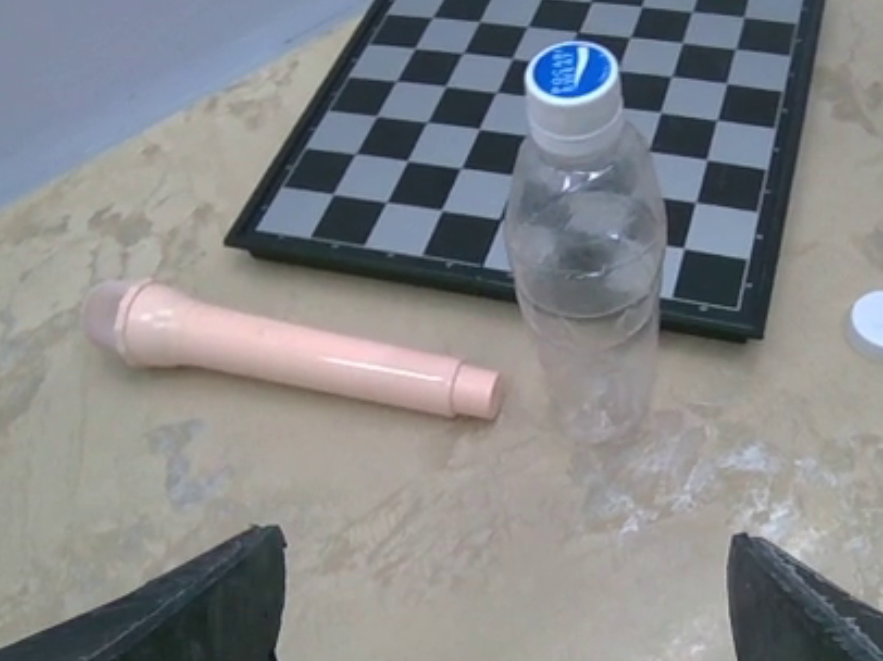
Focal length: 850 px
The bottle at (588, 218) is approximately 6.0 cm in width.
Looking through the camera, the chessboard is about 51.3 cm away.
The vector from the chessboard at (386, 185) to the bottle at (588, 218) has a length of 25.4 cm.
